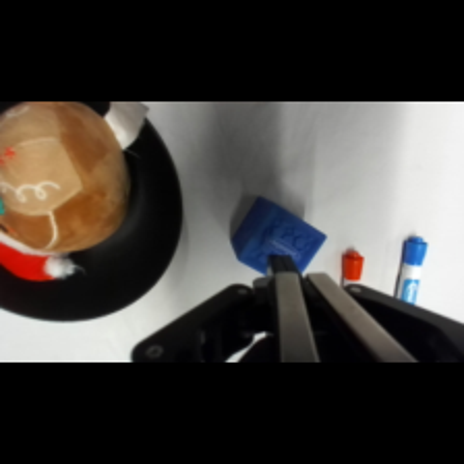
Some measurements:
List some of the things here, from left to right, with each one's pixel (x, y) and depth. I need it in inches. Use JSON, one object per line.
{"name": "brown plush toy", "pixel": [65, 181], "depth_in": 5.9}
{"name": "black plate", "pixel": [131, 262], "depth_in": 9.0}
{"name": "blue cube", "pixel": [268, 228], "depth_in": 8.1}
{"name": "red marker", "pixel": [353, 262], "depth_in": 10.4}
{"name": "blue marker", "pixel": [415, 251], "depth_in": 10.6}

